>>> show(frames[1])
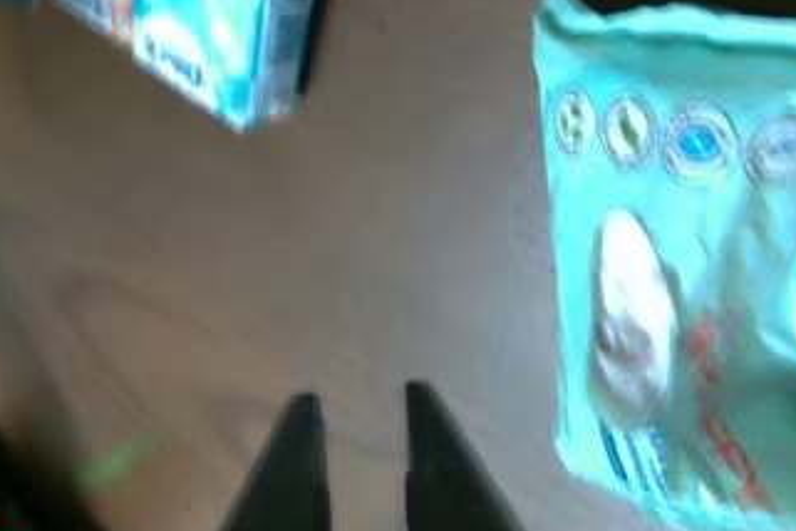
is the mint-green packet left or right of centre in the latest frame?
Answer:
right
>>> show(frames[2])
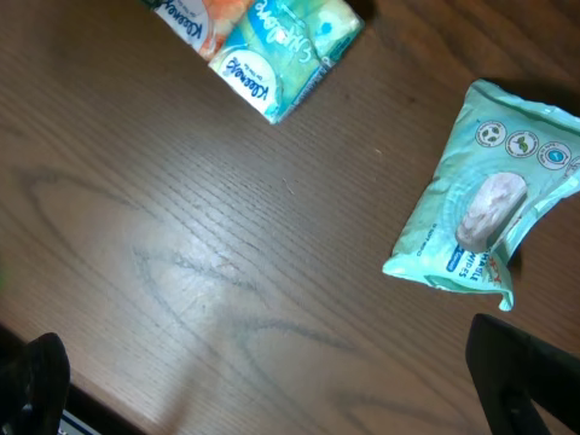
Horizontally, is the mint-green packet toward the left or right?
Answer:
right
